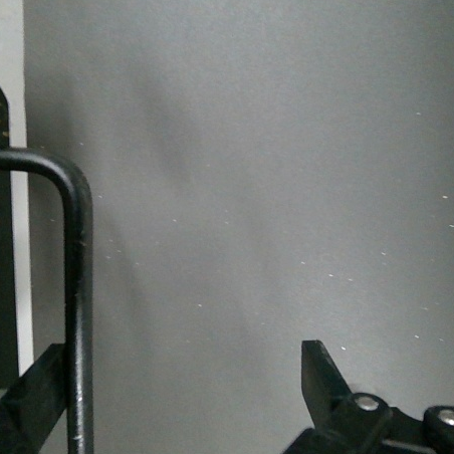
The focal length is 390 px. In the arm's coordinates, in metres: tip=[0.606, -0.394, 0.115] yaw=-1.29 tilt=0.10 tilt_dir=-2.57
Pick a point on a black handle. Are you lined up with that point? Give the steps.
Black handle: at (74, 275)
Where the gripper would land: (195, 274)
Gap right in the image ~ -0.035 m
Gap up in the image ~ 0.051 m
Image right, in the arm's axes = (cos(yaw), sin(yaw)) = (cos(-1.29), sin(-1.29)) = (0.277, -0.961)
Image up, in the arm's axes = (-sin(yaw), cos(yaw)) = (0.961, 0.277)
Move = gap right * image right + gap up * image up = -0.035 * (0.277, -0.961) + 0.051 * (0.961, 0.277) = (0.039, 0.048) m
Goal = tip + move = (0.606, -0.394) + (0.039, 0.048) = (0.645, -0.346) m
Length of the move = sqrt(0.039**2 + 0.048**2) = 0.062 m
Lined up (within 0.02 m)? 0.062 >= 0.02, so no
